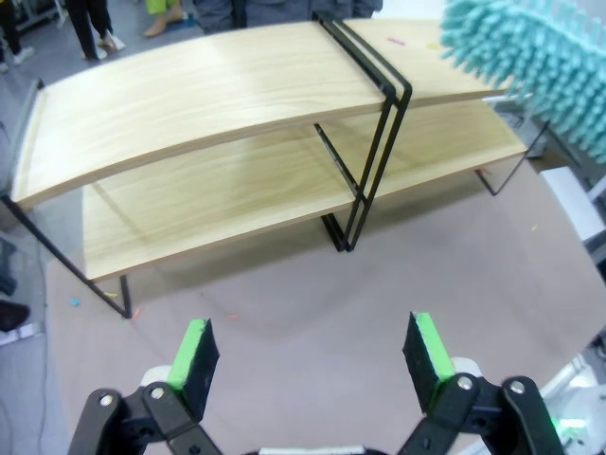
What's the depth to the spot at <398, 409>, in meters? 0.494 meters
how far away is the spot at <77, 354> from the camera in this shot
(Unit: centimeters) 49.5 centimeters
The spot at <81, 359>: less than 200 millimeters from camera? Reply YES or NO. NO
